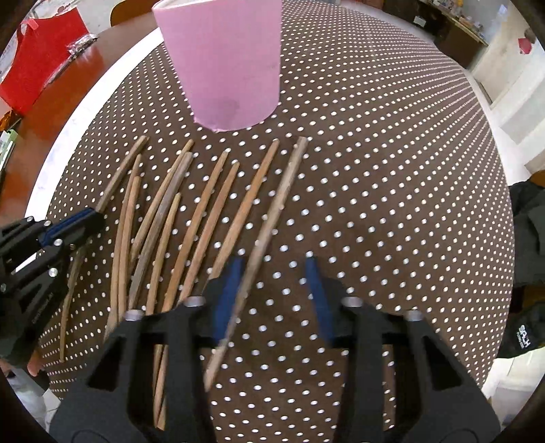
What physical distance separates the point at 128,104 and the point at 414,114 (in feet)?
1.107

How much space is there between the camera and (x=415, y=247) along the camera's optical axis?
13.9 centimetres

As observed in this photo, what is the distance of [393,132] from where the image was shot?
17.1 centimetres

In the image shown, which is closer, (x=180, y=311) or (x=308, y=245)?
(x=180, y=311)

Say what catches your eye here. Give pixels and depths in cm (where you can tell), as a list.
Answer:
- cup (221, 61)
- red bag (37, 65)
- loose chopsticks (167, 231): 13.9 cm

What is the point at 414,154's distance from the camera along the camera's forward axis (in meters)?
0.164

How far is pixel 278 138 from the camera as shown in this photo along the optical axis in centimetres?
16.4

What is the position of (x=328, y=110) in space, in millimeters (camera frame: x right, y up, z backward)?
(53, 94, -176)

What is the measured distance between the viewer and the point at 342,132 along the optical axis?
0.168m

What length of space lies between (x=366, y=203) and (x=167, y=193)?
0.500 feet

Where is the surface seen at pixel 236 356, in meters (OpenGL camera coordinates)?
(-0.024, -0.098, -0.116)

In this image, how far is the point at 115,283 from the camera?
0.124m

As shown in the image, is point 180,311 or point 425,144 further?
point 425,144

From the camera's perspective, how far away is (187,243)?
0.449 feet

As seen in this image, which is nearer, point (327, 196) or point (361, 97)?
point (327, 196)

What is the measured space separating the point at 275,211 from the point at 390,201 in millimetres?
93

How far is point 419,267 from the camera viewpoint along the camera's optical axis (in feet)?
0.439

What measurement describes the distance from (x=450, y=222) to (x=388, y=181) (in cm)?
8.1
